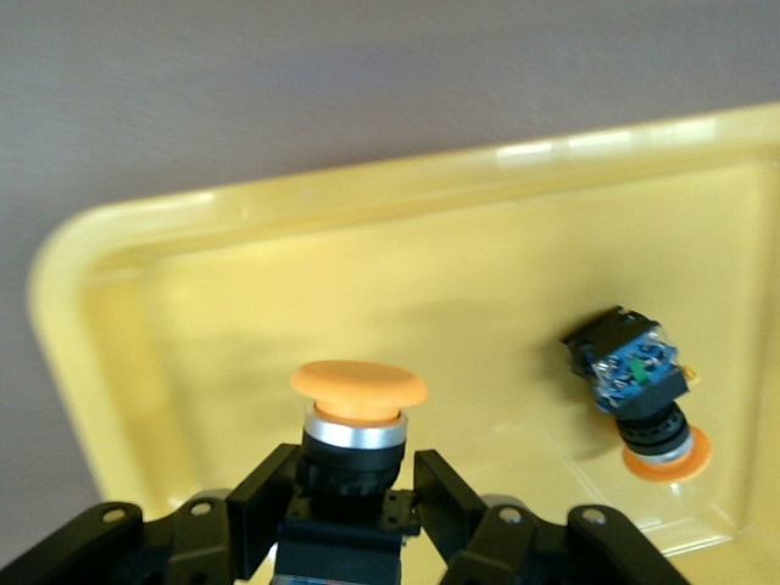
Guess the length of the yellow button. (Unit: mm) Format: JSON -> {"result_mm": 39}
In this picture, how far from the camera is the yellow button, in mm? Format: JSON -> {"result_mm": 130}
